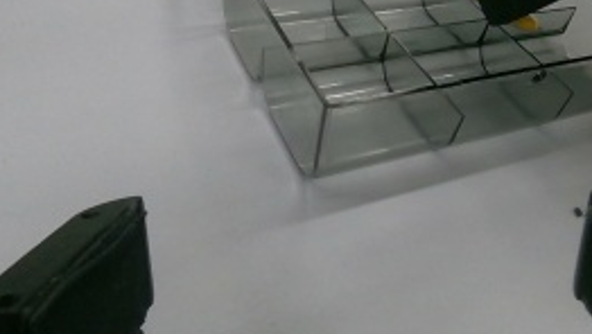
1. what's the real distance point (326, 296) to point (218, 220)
4.9 cm
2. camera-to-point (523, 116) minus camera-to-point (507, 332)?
5.3 cm
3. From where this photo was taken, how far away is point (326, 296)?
16.1 cm
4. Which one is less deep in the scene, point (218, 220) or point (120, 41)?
Point (218, 220)
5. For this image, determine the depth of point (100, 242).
7.2 cm
